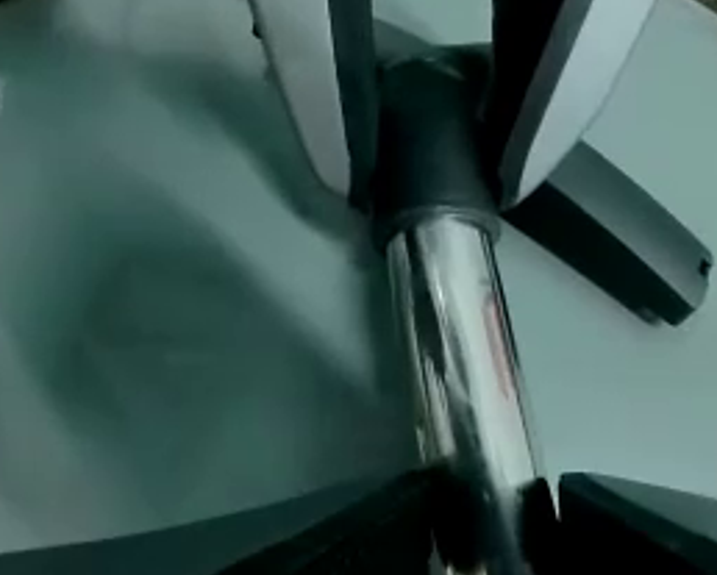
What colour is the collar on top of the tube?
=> Black
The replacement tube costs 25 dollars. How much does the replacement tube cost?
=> The replacement tube costs 25 dollars.
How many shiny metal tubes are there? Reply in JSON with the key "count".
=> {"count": 1}
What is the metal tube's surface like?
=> It is smooth and shiny, with mirror-like reflections.
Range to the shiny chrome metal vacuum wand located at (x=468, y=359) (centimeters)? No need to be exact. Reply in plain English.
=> The distance from the camera to the shiny chrome metal vacuum wand located at (x=468, y=359) comes out to 10 cm.
